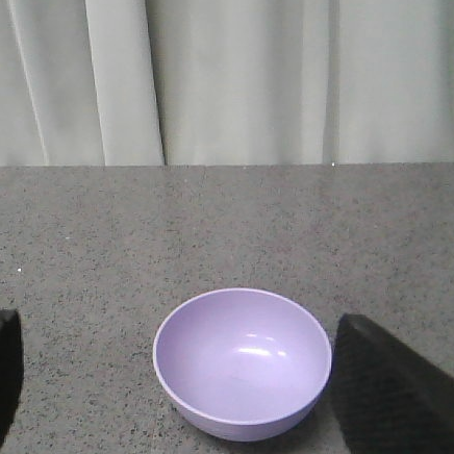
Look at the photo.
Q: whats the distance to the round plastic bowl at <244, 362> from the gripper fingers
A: 33.0 centimeters in a straight line.
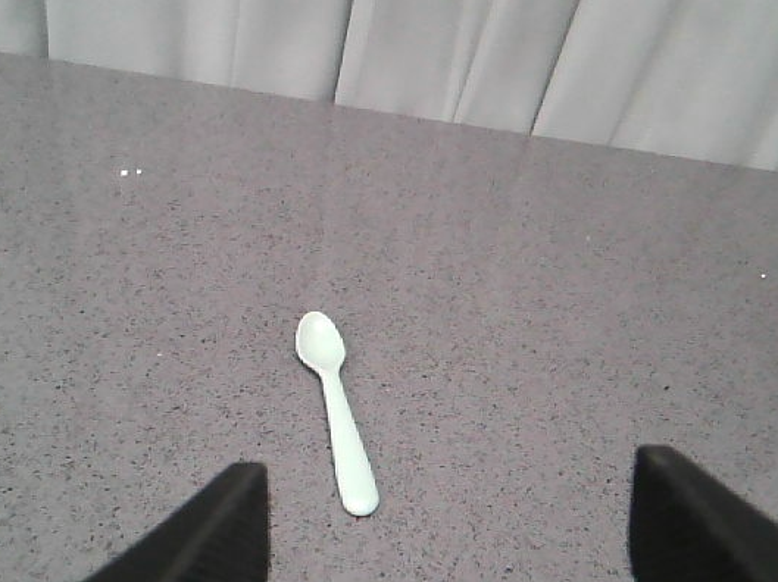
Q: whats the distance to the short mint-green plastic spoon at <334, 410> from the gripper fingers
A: 34.9 centimeters in a straight line.
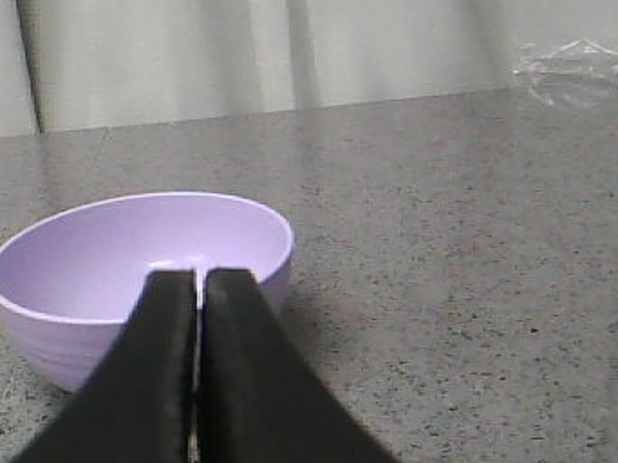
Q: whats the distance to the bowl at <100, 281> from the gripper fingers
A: 32.6 centimeters in a straight line.
